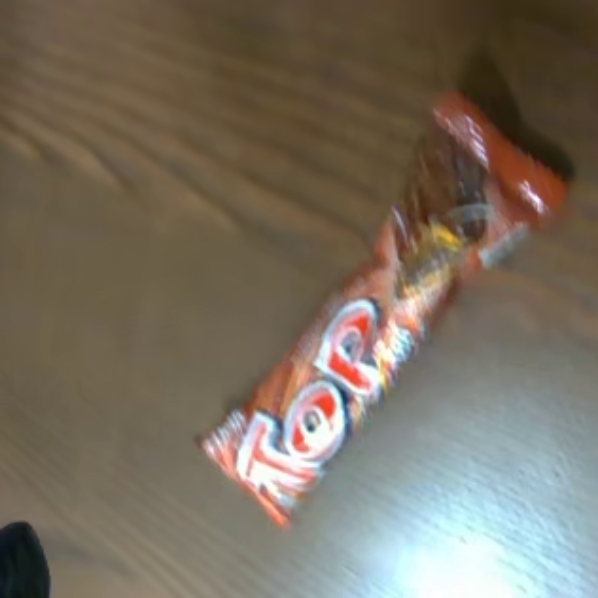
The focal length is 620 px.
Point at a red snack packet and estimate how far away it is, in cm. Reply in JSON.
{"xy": [483, 195], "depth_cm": 19.6}
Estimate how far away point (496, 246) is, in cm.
20.0
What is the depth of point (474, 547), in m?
0.227
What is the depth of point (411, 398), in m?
0.234
